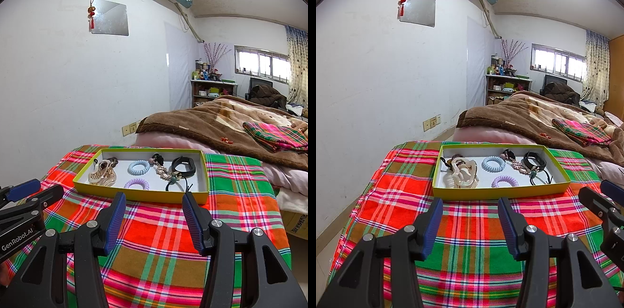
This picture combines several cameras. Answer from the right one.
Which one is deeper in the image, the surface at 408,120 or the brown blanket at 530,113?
surface at 408,120
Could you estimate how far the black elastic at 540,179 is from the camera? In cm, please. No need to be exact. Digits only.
30
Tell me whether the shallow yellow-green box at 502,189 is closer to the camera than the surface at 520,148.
Yes.
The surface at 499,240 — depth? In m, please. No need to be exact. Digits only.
0.18
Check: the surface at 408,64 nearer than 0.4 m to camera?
No.
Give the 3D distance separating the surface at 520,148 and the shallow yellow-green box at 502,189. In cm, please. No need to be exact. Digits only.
17
